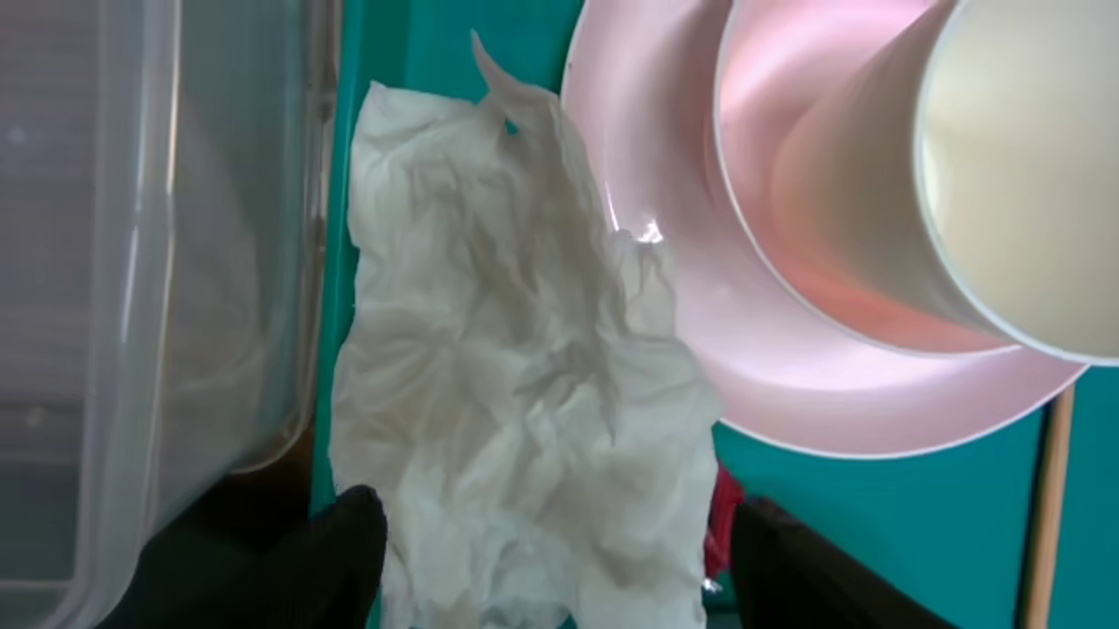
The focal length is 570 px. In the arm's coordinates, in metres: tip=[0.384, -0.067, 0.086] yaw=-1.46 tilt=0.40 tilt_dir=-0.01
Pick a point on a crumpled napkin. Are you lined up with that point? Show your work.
Crumpled napkin: at (523, 350)
Spot straight below the gripper: (549, 445)
Error right in the image ≈ -0.007 m
Error up in the image ≈ 0.023 m
Image right, in the arm's axes = (cos(yaw), sin(yaw)) = (cos(-1.46), sin(-1.46)) = (0.111, -0.994)
Image up, in the arm's axes = (-sin(yaw), cos(yaw)) = (0.994, 0.111)
Move = error right · image right + error up · image up = -0.007 · (0.111, -0.994) + 0.023 · (0.994, 0.111) = (0.022, 0.010) m
Goal = tip + move = (0.384, -0.067) + (0.022, 0.010) = (0.406, -0.057) m
Length of the move = √(0.022² + 0.010²) = 0.024 m
Lined up (within 0.02 m)? 0.024 ≥ 0.02, so no
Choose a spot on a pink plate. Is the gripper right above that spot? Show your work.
Pink plate: at (770, 359)
Spot straight below the gripper: (549, 445)
Error right in the image ≈ 0.071 m
Error up in the image ≈ 0.016 m
Image right, in the arm's axes = (cos(yaw), sin(yaw)) = (cos(-1.46), sin(-1.46)) = (0.111, -0.994)
Image up, in the arm's axes = (-sin(yaw), cos(yaw)) = (0.994, 0.111)
Move = error right · image right + error up · image up = 0.071 · (0.111, -0.994) + 0.016 · (0.994, 0.111) = (0.024, -0.069) m
Goal = tip + move = (0.384, -0.067) + (0.024, -0.069) = (0.408, -0.136) m
Length of the move = √(0.024² + (-0.069)²) = 0.073 m
Lined up (within 0.02 m)? 0.073 ≥ 0.02, so no
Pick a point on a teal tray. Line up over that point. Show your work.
Teal tray: at (979, 542)
Spot straight below the gripper: (549, 445)
Error right in the image ≈ 0.152 m
Error up in the image ≈ -0.050 m
Image right, in the arm's axes = (cos(yaw), sin(yaw)) = (cos(-1.46), sin(-1.46)) = (0.111, -0.994)
Image up, in the arm's axes = (-sin(yaw), cos(yaw)) = (0.994, 0.111)
Move = error right · image right + error up · image up = 0.152 · (0.111, -0.994) + (-0.050) · (0.994, 0.111) = (-0.033, -0.157) m
Goal = tip + move = (0.384, -0.067) + (-0.033, -0.157) = (0.351, -0.224) m
Length of the move = √((-0.033)² + (-0.157)²) = 0.160 m
Lined up before moving (within 0.02 m)? 0.160 ≥ 0.02, so no
